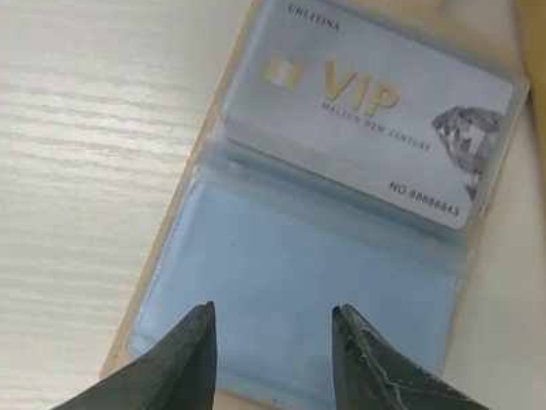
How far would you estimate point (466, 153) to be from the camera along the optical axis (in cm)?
20.3

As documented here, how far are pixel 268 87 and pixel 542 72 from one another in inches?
3.68

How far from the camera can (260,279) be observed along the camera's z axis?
188 millimetres

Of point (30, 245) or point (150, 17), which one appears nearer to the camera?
point (30, 245)

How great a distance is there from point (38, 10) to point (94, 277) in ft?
0.311

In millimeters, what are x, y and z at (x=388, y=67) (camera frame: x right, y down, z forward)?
(41, -48, 212)

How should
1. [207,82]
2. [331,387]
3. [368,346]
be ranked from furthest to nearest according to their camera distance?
[207,82] > [331,387] > [368,346]

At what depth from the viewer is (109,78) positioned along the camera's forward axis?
20.5cm

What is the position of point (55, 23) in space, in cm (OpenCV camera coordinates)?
(-7.5, -6.2, 20.8)

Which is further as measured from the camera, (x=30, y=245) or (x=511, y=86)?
(x=511, y=86)

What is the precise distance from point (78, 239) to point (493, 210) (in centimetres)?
14.3

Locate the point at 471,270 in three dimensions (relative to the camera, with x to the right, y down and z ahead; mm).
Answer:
(69, 23, 202)

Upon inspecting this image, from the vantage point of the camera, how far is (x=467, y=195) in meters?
0.200

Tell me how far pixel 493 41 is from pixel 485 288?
92 millimetres

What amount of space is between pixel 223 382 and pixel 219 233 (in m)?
0.047

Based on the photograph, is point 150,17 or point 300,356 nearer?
point 300,356

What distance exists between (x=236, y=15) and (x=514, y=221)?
12.3cm

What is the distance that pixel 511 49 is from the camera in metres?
0.221

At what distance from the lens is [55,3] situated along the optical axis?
0.209 meters

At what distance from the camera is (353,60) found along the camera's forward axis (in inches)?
8.32

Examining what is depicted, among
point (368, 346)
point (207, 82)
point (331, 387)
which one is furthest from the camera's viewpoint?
point (207, 82)

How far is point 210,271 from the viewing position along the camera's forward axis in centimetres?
18.8

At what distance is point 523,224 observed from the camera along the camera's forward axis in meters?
0.208
